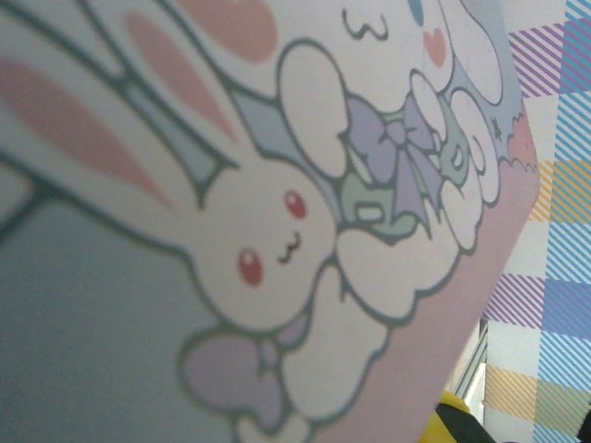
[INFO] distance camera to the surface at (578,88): 48.9cm
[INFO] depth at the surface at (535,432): 63.4cm
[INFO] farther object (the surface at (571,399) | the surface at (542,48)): The surface at (571,399)
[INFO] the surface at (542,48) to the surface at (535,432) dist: 60.8cm
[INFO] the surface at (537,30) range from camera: 49.8cm
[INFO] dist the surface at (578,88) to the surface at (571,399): 46.7cm
